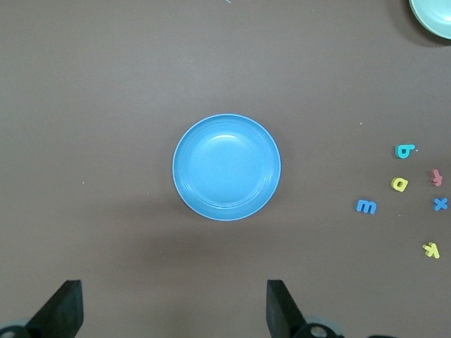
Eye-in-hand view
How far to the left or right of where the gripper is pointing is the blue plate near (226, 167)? Right: 6.8 cm.
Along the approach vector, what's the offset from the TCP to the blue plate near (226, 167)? 42.8 cm.
